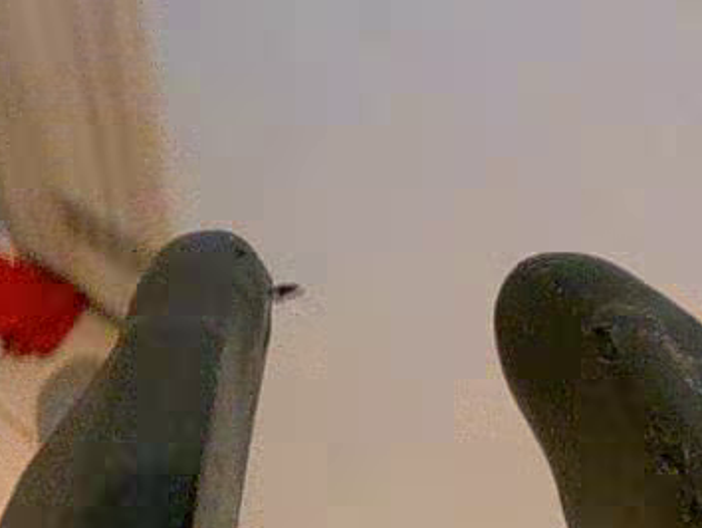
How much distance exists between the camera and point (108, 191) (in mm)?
825

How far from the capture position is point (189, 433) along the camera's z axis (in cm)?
6.4

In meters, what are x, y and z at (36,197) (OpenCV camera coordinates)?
(-0.368, -0.078, 0.926)

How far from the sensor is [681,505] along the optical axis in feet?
0.212

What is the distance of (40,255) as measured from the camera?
1.004 meters

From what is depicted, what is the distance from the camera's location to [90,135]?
79.1cm

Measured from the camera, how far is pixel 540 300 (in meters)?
0.092

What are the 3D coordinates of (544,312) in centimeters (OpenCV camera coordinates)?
(2.1, 0.5, 9.1)

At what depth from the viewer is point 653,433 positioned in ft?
0.225

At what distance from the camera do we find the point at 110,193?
32.45 inches

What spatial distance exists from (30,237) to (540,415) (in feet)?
3.257

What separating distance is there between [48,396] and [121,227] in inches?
9.68

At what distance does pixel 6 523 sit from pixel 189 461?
1.8 cm

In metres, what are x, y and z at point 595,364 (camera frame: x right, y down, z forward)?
(0.023, 0.009, 0.077)

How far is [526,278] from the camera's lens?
3.84 inches
